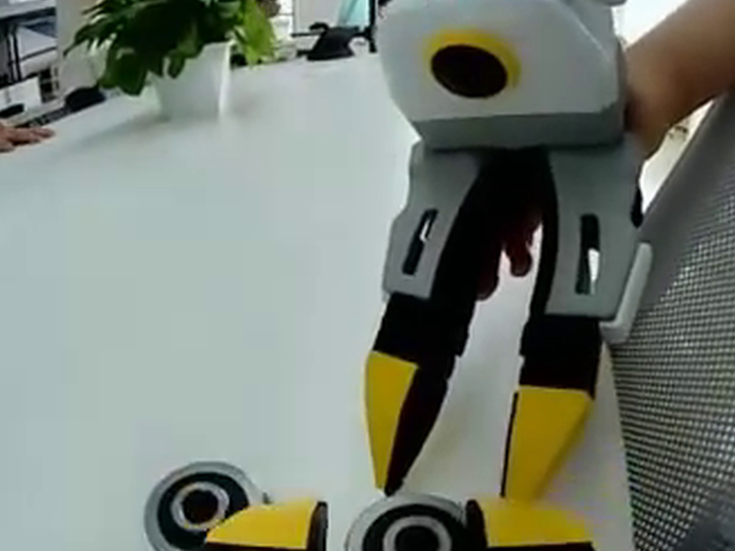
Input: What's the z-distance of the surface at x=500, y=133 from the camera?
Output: 152 millimetres
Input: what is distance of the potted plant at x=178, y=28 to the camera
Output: 661 millimetres
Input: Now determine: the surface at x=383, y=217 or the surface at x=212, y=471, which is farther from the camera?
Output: the surface at x=383, y=217
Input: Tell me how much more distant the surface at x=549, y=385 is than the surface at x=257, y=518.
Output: 33 millimetres
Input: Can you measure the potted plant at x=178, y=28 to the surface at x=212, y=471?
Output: 743 millimetres
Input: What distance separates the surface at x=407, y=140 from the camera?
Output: 556 millimetres
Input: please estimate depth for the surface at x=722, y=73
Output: 184 millimetres
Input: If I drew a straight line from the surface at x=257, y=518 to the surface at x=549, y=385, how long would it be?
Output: 87 millimetres
